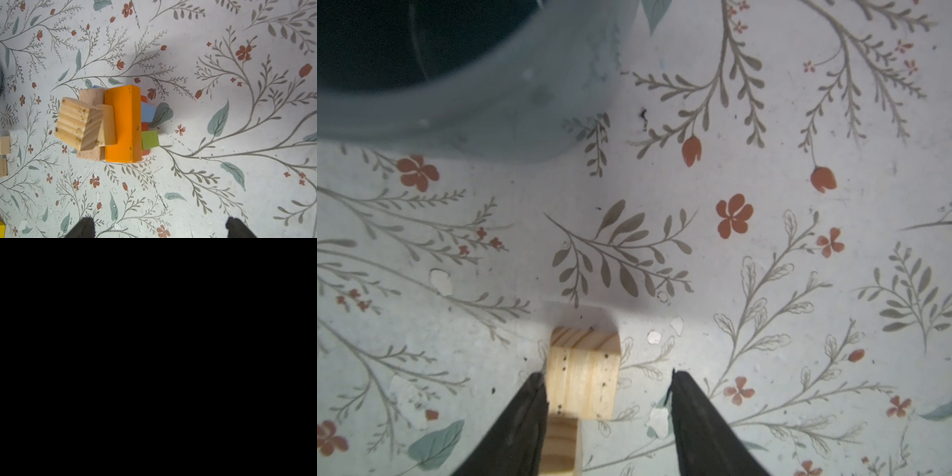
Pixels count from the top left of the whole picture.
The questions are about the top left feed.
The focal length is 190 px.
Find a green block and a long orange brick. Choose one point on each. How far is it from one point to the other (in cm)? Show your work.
Green block: pixel (149, 138), depth: about 17.2 cm
Long orange brick: pixel (123, 123), depth: about 15.1 cm
Difference in the image plane: about 2.3 cm
Depth difference = 17.2 - 15.1 = 2.1 cm
Distance = sqrt(difference in the image plane^2 + depth difference^2) = sqrt(2.3^2 + 2.1^2) = 3.1 cm
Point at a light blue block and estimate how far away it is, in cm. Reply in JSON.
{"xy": [147, 110], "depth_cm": 18.0}
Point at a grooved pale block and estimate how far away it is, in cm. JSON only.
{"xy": [78, 123], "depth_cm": 13.3}
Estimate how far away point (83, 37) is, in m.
0.257
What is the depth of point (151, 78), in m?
0.209
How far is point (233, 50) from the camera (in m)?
0.171
